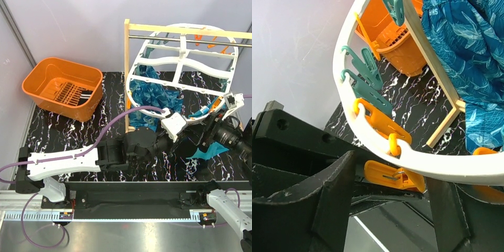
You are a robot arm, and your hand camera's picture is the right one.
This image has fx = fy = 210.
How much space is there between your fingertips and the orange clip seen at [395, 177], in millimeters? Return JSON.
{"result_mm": 37}
